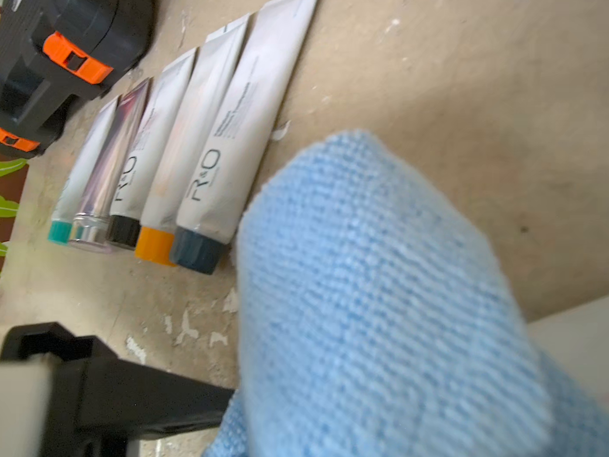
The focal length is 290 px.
Looking at the tube seen at 219,187 and the black case, the one further back is the black case.
